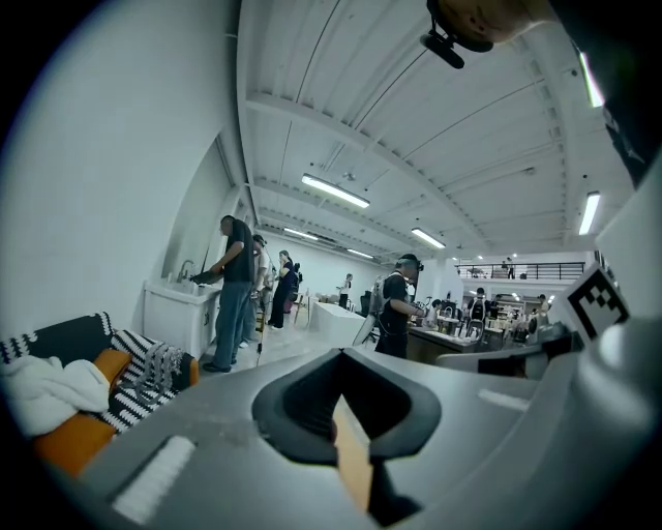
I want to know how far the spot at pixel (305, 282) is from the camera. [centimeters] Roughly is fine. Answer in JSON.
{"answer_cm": 416}
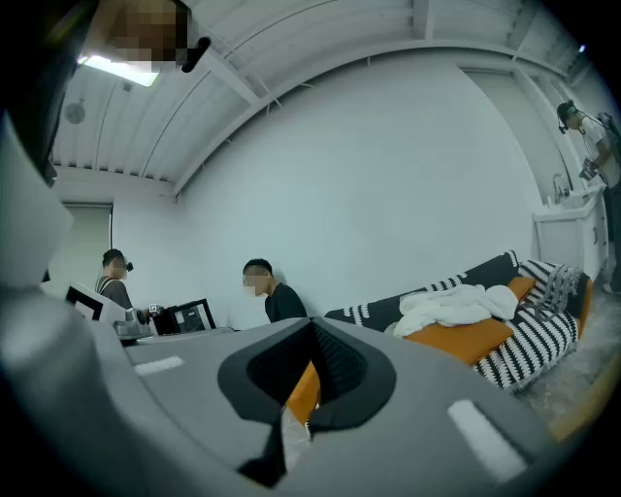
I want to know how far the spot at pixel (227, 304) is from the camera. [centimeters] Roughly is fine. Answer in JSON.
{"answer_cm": 150}
